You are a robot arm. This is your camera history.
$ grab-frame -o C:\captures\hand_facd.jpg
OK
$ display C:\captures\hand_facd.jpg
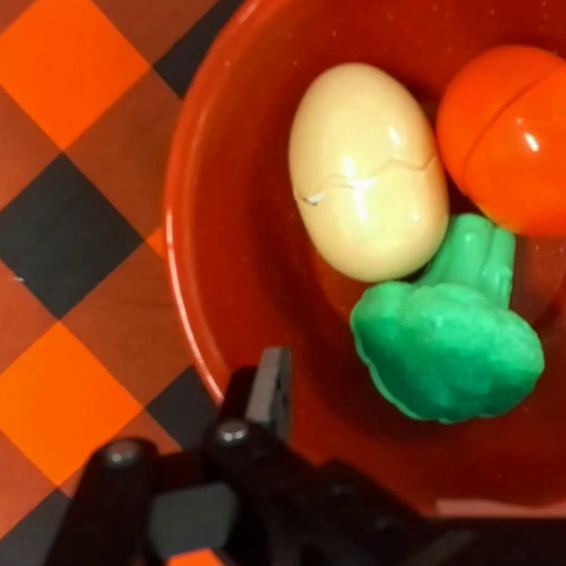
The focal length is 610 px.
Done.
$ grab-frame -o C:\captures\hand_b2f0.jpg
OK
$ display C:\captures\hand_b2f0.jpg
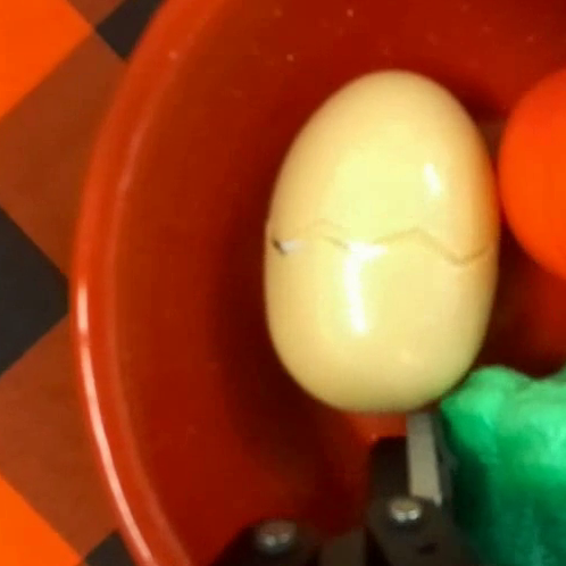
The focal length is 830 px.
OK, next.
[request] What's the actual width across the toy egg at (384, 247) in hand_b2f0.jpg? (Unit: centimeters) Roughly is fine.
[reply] about 4 cm
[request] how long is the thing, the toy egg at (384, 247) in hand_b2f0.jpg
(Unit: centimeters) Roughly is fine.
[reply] about 6 cm
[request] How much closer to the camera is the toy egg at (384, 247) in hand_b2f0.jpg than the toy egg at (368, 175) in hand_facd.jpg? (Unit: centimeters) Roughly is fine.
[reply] 2 cm
